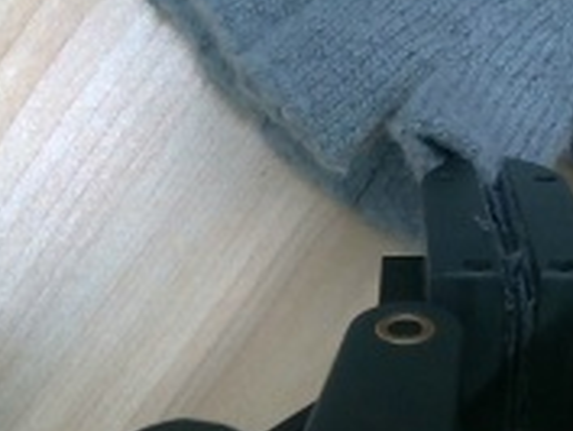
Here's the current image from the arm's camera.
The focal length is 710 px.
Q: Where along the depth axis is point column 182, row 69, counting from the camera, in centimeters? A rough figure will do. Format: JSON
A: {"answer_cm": 17}
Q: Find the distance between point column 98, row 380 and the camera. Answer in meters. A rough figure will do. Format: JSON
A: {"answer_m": 0.16}
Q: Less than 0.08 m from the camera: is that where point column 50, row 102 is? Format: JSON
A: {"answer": false}
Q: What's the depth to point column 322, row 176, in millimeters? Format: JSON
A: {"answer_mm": 161}
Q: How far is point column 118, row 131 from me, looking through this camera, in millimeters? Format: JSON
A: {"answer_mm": 169}
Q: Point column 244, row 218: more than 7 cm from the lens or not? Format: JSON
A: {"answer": true}
